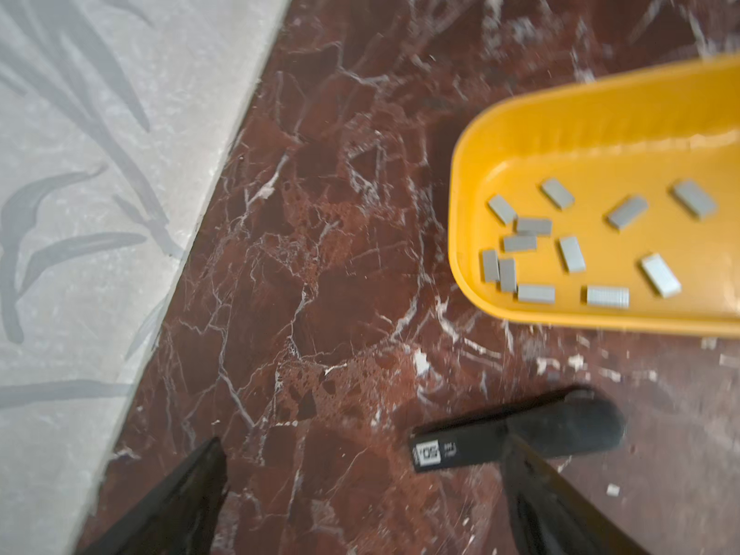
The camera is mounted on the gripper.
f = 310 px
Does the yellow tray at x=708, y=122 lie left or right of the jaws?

right

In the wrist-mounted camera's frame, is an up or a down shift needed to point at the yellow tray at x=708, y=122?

up

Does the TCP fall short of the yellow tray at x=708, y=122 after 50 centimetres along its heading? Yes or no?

no

